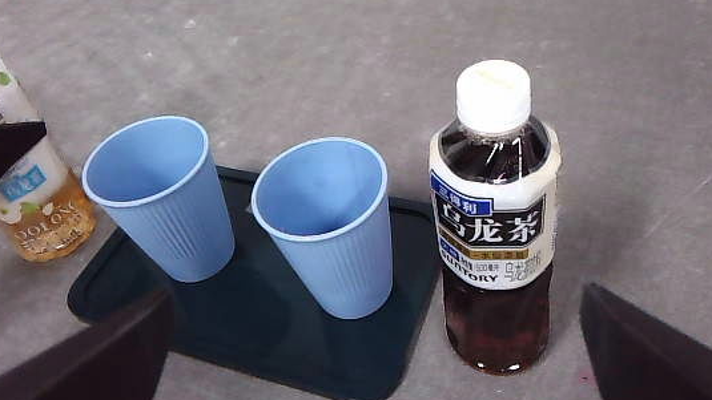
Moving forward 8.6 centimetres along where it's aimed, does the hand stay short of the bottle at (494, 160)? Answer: Yes.
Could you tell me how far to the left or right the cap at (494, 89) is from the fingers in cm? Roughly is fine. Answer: Looks like 5 centimetres to the right.
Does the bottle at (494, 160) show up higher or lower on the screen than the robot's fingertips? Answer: The bottle at (494, 160) is higher in the 2D image.
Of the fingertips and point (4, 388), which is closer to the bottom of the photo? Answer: Point (4, 388) is closer to the bottom edge than the fingertips.
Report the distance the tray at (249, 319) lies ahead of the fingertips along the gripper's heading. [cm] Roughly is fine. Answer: Estimated 25 centimetres.
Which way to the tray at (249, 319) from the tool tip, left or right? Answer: The answer is left.
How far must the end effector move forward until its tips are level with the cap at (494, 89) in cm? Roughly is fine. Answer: 14 centimetres forward.
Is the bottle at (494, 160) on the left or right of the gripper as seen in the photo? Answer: Right for the bottle at (494, 160).
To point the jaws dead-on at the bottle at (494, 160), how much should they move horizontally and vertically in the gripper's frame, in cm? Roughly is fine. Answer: Move 5 centimetres to the right and 2 centimetres down.
